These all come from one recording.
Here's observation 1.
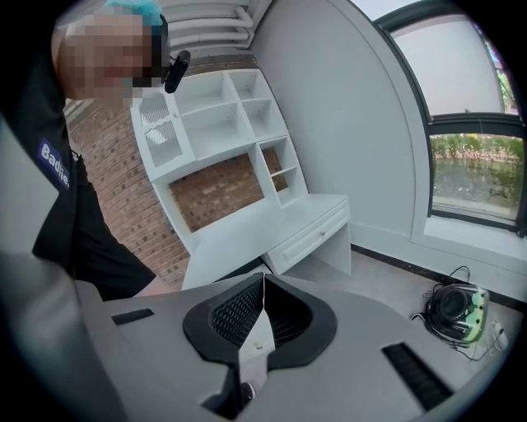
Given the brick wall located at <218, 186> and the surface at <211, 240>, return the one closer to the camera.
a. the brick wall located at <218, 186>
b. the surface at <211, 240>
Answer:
b. the surface at <211, 240>
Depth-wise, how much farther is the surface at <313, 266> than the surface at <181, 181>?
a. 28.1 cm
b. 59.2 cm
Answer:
a. 28.1 cm
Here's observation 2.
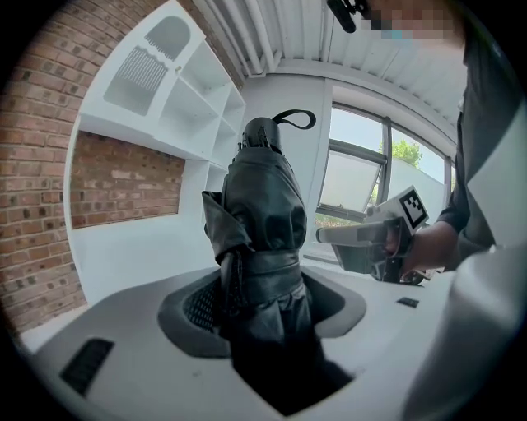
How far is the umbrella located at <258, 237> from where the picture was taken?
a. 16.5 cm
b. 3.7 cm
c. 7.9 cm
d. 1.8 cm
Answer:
c. 7.9 cm
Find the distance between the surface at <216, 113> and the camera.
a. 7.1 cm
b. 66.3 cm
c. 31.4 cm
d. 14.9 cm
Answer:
b. 66.3 cm
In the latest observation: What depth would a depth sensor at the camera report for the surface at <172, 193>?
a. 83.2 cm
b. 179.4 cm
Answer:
a. 83.2 cm
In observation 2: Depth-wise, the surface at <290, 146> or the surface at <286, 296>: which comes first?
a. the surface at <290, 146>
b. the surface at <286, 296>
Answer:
b. the surface at <286, 296>
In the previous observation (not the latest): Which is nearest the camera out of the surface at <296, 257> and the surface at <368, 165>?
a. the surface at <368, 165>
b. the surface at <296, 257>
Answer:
b. the surface at <296, 257>
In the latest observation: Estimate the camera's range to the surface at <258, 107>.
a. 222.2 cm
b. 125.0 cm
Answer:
b. 125.0 cm
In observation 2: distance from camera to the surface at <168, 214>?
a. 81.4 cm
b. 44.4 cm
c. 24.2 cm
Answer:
a. 81.4 cm
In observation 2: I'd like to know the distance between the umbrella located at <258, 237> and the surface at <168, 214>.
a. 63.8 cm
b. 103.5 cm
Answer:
b. 103.5 cm
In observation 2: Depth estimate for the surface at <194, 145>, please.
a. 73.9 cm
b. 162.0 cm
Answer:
a. 73.9 cm
